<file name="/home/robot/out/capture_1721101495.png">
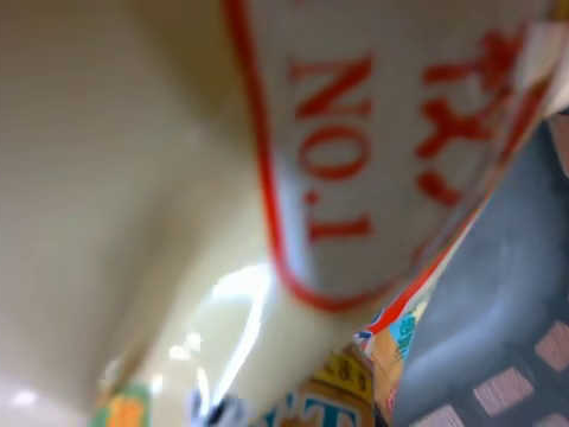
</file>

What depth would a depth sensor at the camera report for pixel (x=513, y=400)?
around 6 inches
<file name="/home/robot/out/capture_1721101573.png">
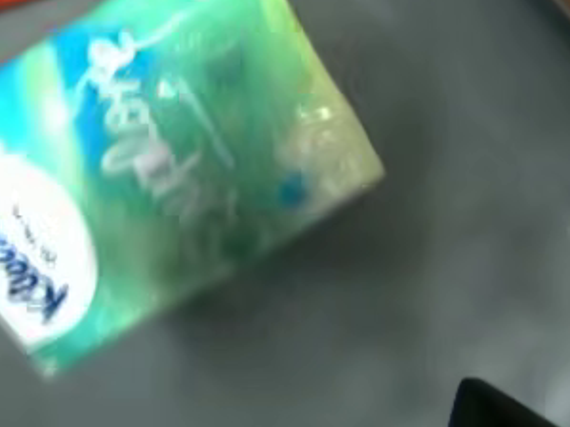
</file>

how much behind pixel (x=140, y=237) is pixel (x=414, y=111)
around 1 inch
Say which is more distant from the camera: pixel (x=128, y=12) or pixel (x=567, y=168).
pixel (x=567, y=168)
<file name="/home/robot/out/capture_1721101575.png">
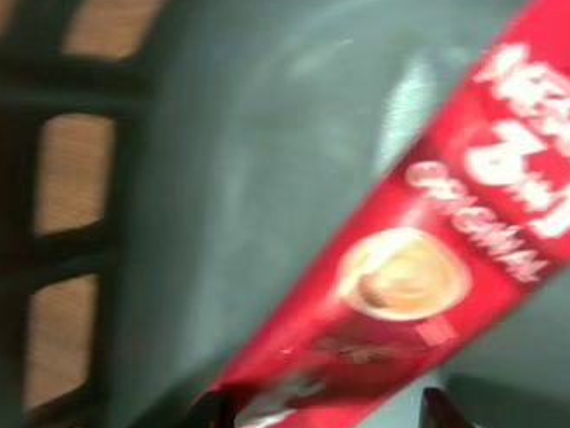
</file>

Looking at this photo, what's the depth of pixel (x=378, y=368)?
around 4 inches
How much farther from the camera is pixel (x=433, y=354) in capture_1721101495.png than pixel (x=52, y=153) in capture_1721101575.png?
2 inches
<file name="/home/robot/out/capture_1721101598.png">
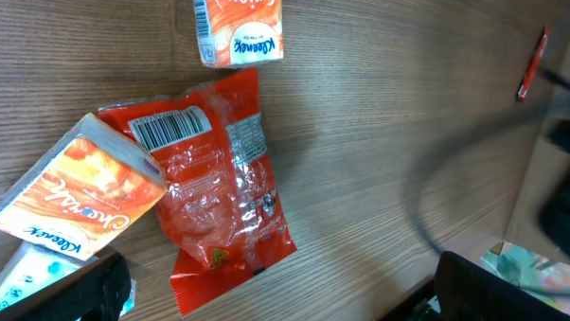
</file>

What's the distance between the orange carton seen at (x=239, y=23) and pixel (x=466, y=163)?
around 20 inches
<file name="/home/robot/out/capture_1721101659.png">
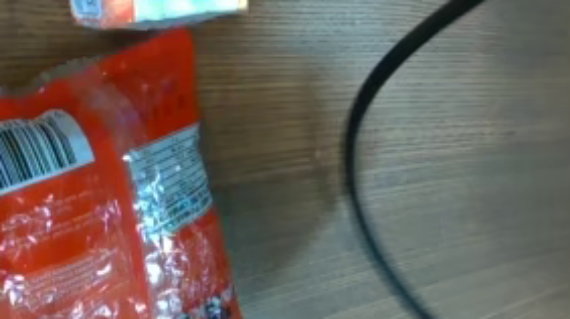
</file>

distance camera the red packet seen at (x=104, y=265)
around 8 inches
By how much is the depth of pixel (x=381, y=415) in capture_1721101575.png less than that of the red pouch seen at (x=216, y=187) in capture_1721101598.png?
3 inches
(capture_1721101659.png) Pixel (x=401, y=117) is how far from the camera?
around 13 inches
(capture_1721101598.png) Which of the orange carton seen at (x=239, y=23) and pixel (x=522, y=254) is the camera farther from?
pixel (x=522, y=254)
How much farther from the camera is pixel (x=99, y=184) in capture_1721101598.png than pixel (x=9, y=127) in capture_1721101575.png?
2 inches
